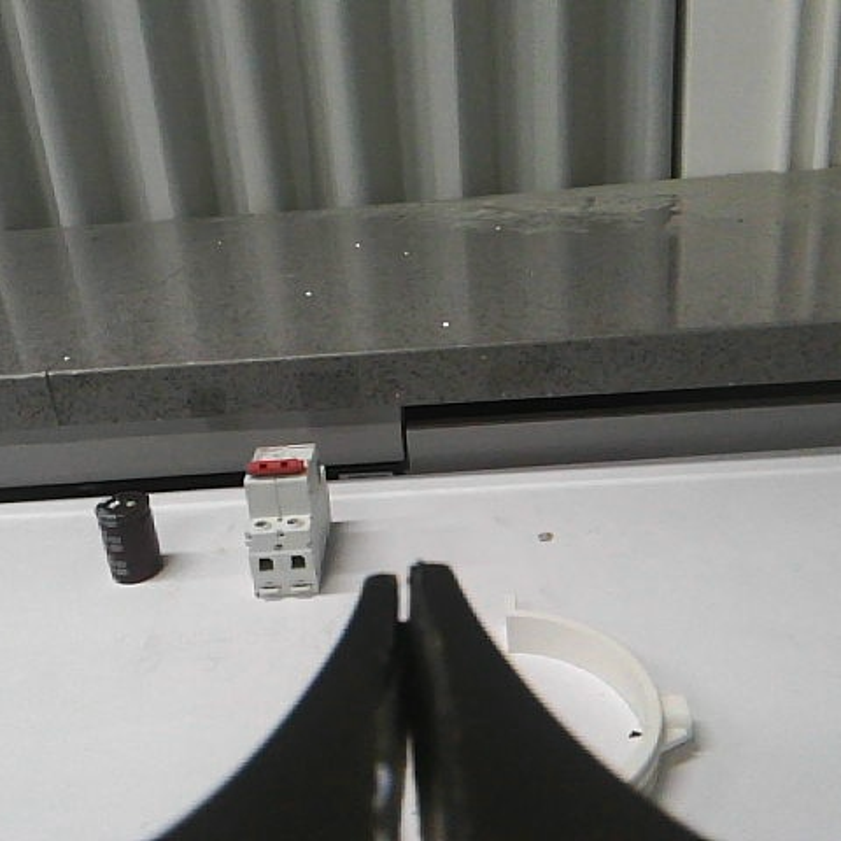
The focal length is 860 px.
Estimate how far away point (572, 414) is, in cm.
59.6
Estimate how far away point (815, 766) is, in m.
0.342
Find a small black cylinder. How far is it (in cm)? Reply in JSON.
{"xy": [123, 515], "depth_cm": 49.3}
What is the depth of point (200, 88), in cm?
110.9
